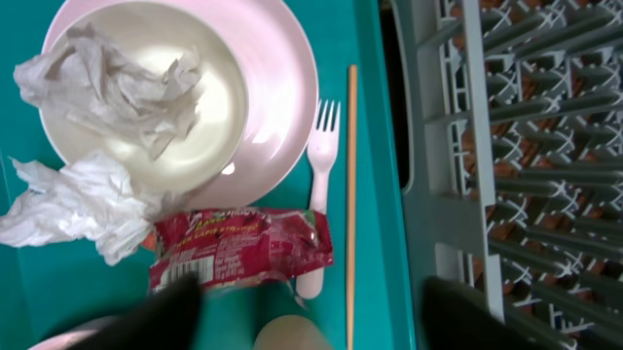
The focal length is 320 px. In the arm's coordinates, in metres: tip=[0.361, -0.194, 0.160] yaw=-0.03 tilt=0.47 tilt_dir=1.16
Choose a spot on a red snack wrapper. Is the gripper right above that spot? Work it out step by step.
Red snack wrapper: pixel (247, 246)
Spot straight below the gripper: (277, 224)
Offset right in the picture ≈ -0.020 m
Offset up in the picture ≈ -0.011 m
Picture right, in the arm's axes = (cos(yaw), sin(yaw)) = (cos(-0.03), sin(-0.03)) = (1.000, -0.030)
Picture up, in the arm's axes = (-sin(yaw), cos(yaw)) = (0.030, 1.000)
Move = offset right × picture right + offset up × picture up = -0.020 × (1.000, -0.030) + (-0.011) × (0.030, 1.000) = (-0.020, -0.010) m
New position = tip + move = (0.361, -0.194) + (-0.020, -0.010) = (0.341, -0.204) m
Length of the move = √((-0.020)² + (-0.010)²) = 0.022 m
Lined up (within 0.02 m)? 0.022 ≥ 0.02, so no
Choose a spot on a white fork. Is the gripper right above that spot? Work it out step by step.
White fork: pixel (323, 145)
Spot straight below the gripper: (277, 224)
Offset right in the picture ≈ 0.039 m
Offset up in the picture ≈ 0.055 m
Picture right, in the arm's axes = (cos(yaw), sin(yaw)) = (cos(-0.03), sin(-0.03)) = (1.000, -0.030)
Picture up, in the arm's axes = (-sin(yaw), cos(yaw)) = (0.030, 1.000)
Move = offset right × picture right + offset up × picture up = 0.039 × (1.000, -0.030) + 0.055 × (0.030, 1.000) = (0.041, 0.054) m
New position = tip + move = (0.361, -0.194) + (0.041, 0.054) = (0.402, -0.140) m
Length of the move = √(0.041² + 0.054²) = 0.068 m
Lined up (within 0.02 m)? 0.068 ≥ 0.02, so no
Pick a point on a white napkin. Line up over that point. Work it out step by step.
White napkin: pixel (81, 82)
Spot straight below the gripper: (277, 224)
Offset right in the picture ≈ -0.108 m
Offset up in the picture ≈ 0.082 m
Picture right, in the arm's axes = (cos(yaw), sin(yaw)) = (cos(-0.03), sin(-0.03)) = (1.000, -0.030)
Picture up, in the arm's axes = (-sin(yaw), cos(yaw)) = (0.030, 1.000)
Move = offset right × picture right + offset up × picture up = -0.108 × (1.000, -0.030) + 0.082 × (0.030, 1.000) = (-0.106, 0.085) m
New position = tip + move = (0.361, -0.194) + (-0.106, 0.085) = (0.255, -0.109) m
Length of the move = √((-0.106)² + 0.085²) = 0.136 m
Lined up before moving (within 0.02 m)? 0.136 ≥ 0.02, so no
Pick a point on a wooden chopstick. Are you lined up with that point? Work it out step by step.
Wooden chopstick: pixel (353, 67)
Spot straight below the gripper: (277, 224)
Offset right in the picture ≈ 0.064 m
Offset up in the picture ≈ 0.119 m
Picture right, in the arm's axes = (cos(yaw), sin(yaw)) = (cos(-0.03), sin(-0.03)) = (1.000, -0.030)
Picture up, in the arm's axes = (-sin(yaw), cos(yaw)) = (0.030, 1.000)
Move = offset right × picture right + offset up × picture up = 0.064 × (1.000, -0.030) + 0.119 × (0.030, 1.000) = (0.068, 0.117) m
New position = tip + move = (0.361, -0.194) + (0.068, 0.117) = (0.429, -0.077) m
Length of the move = √(0.068² + 0.117²) = 0.135 m
Lined up (within 0.02 m)? 0.135 ≥ 0.02, so no
